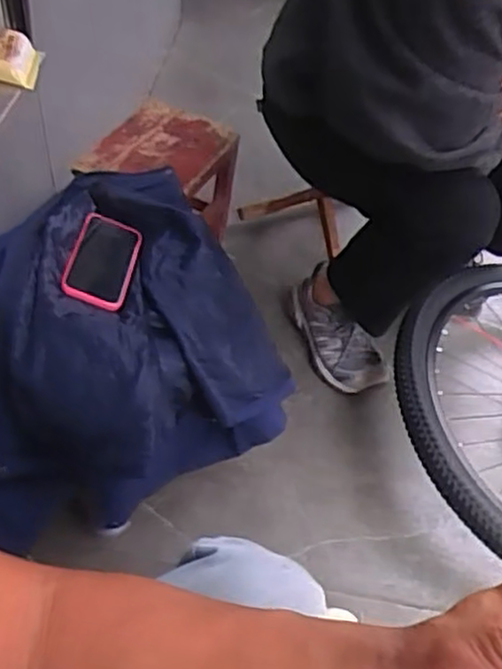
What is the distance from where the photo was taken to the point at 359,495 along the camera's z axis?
1.106 m

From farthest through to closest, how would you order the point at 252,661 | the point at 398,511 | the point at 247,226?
the point at 247,226
the point at 398,511
the point at 252,661

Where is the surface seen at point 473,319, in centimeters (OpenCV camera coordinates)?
(41.2, -2.8, 131.3)

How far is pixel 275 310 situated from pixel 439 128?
581 millimetres

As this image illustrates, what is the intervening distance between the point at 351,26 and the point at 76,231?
17.19 inches

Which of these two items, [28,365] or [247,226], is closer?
[28,365]

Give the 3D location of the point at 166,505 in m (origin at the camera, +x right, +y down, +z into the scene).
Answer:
(-0.131, 0.264, 1.061)

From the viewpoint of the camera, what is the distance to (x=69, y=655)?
387 millimetres

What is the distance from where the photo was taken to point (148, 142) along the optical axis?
4.006 ft

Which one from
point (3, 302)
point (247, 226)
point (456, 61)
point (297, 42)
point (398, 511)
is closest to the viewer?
point (456, 61)

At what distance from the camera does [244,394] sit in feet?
3.010

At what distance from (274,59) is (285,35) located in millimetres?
45

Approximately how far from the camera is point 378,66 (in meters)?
0.846

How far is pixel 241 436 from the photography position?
1.012 metres

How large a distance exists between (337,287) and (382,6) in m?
0.462

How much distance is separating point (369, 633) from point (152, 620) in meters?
0.125

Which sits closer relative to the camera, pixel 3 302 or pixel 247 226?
pixel 3 302

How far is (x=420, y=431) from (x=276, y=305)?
0.449 meters

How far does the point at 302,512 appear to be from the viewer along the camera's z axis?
42.56 inches

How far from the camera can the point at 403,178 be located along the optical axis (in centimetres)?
95.8

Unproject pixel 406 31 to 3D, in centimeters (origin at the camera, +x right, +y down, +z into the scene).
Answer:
(17.2, -33.5, 80.0)

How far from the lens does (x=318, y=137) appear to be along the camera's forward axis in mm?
1034

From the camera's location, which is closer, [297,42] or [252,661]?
[252,661]
